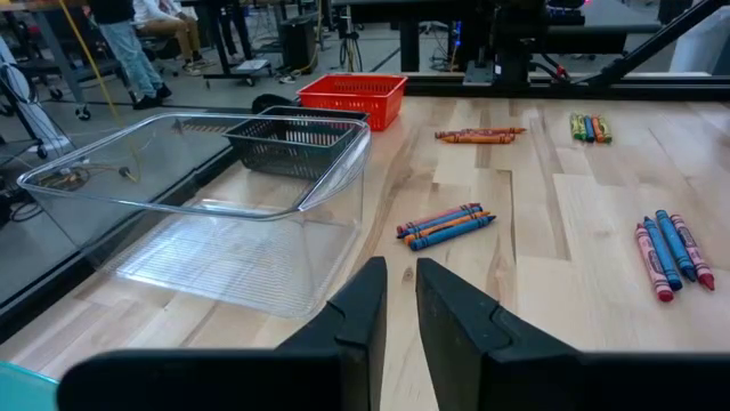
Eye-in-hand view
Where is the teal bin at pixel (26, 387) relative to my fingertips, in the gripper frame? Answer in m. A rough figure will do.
left 0.19 m; down 0.10 m; forward 0.05 m
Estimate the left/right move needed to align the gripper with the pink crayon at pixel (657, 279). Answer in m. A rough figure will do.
right 0.20 m
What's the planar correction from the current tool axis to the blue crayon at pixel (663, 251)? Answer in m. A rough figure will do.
right 0.23 m; down 0.08 m
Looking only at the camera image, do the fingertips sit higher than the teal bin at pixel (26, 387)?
yes
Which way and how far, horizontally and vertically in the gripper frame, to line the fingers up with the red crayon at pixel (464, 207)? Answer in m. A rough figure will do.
right 0.08 m; down 0.07 m
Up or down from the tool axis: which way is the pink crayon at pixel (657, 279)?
down
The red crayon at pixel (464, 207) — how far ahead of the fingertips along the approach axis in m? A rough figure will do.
0.25 m
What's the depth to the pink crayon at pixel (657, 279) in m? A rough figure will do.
0.27 m
